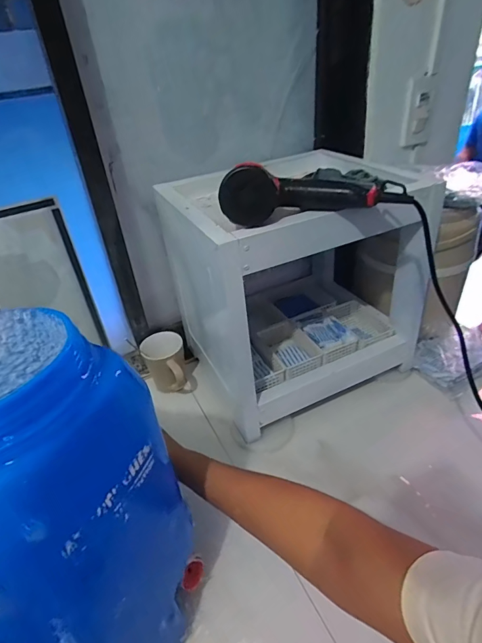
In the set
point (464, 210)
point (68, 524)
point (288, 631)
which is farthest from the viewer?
point (464, 210)

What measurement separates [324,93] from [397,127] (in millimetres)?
161

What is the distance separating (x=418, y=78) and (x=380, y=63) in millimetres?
86

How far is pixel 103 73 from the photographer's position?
1.952 feet

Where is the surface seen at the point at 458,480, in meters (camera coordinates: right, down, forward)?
(0.321, 0.234, 0.591)

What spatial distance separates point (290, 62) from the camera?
695 millimetres

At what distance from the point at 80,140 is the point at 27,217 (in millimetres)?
145

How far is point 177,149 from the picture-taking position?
702 millimetres

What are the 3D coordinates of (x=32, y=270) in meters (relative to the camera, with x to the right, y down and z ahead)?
(-0.337, -0.083, 0.649)

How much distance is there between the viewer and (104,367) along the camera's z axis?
29.2cm

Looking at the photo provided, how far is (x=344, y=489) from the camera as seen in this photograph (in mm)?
607

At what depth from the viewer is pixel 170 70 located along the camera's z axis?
0.63 metres

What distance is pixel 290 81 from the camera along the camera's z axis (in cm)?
71.5

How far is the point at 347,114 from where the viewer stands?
758mm

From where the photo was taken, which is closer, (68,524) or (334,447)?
(68,524)

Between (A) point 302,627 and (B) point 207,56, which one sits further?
(B) point 207,56

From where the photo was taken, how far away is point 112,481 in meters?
0.29

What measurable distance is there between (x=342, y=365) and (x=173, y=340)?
31.3 centimetres

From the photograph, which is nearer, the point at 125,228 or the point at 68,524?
the point at 68,524

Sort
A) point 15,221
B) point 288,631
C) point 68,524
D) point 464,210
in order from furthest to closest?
point 464,210 > point 15,221 > point 288,631 > point 68,524

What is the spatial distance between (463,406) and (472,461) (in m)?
0.11

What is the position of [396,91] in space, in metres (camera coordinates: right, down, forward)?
(0.285, -0.422, 0.735)

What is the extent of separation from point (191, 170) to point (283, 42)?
0.26 m
